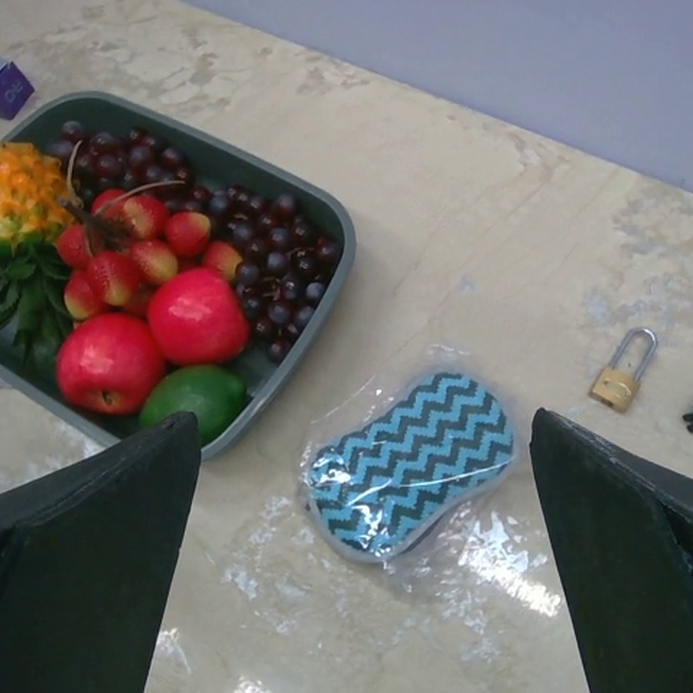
1. Across, is the brass padlock seen at (615, 386) bigger than 2 inches?
Nope.
2. How far from the camera would you say the brass padlock seen at (615, 386) is? (Unit: inches)
The camera is 17.2 inches from the brass padlock seen at (615, 386).
3. Can the hand, opened 5 inches, get around the blue zigzag pouch?
Yep.
4. Estimate how far from the lens the lime is. (Unit: inches)
16.0 inches.
5. How long is it, the blue zigzag pouch? (Unit: inches)
My estimate is 5.8 inches.
